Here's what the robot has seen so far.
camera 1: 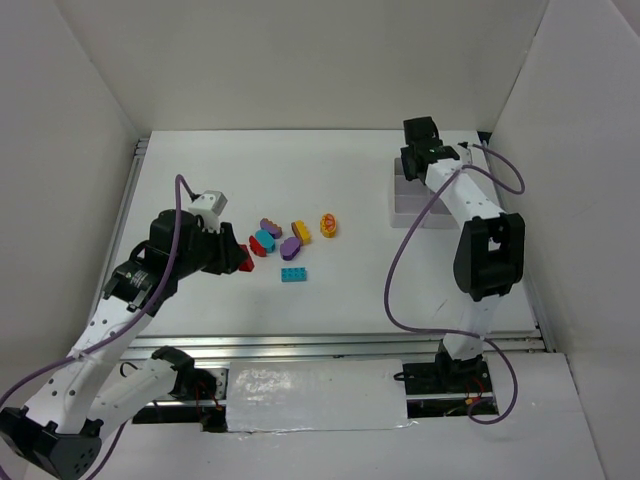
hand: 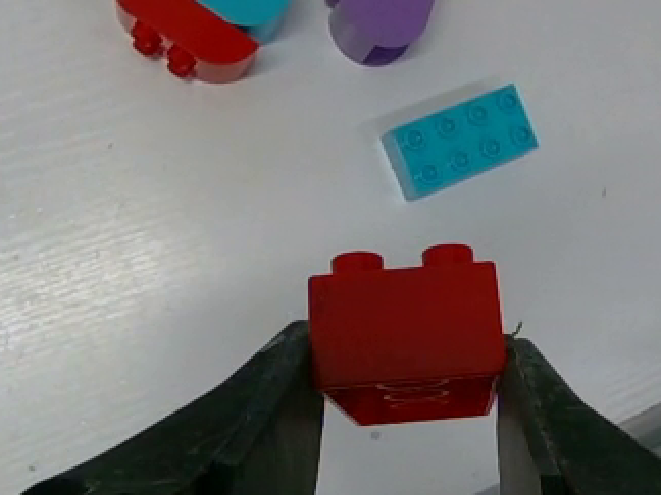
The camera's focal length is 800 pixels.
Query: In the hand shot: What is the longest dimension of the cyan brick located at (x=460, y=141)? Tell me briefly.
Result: Approximately 6.7 cm.
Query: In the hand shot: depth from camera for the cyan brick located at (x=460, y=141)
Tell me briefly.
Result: It's about 35.5 cm away.
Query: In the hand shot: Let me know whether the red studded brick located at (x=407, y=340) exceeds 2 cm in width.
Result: yes
